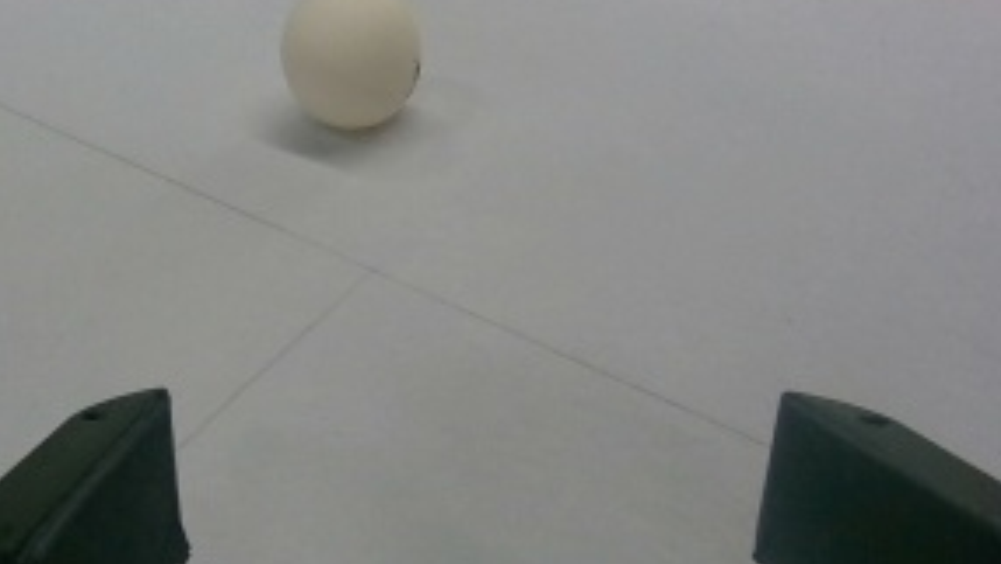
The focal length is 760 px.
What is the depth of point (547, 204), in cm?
20.2
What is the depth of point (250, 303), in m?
0.181
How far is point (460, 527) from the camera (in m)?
0.140
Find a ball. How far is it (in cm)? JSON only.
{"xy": [351, 50], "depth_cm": 20.1}
